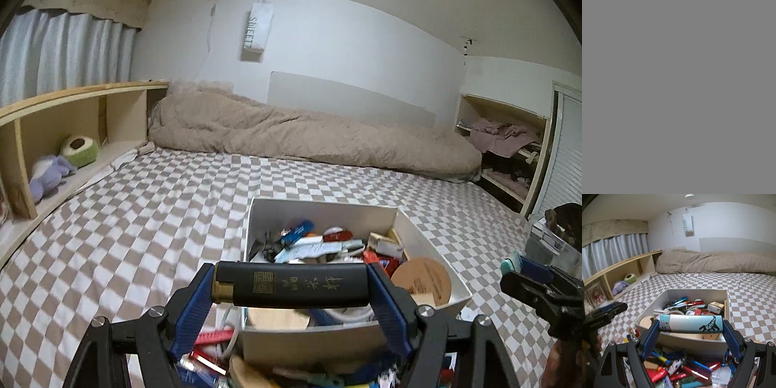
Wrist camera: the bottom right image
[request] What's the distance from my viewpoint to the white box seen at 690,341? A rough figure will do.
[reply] I'd say 21 centimeters.
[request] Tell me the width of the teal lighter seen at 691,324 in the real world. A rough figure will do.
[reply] 2 centimeters wide.
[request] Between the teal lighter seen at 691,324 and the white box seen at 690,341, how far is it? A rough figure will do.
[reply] Around 13 centimeters, point to point.
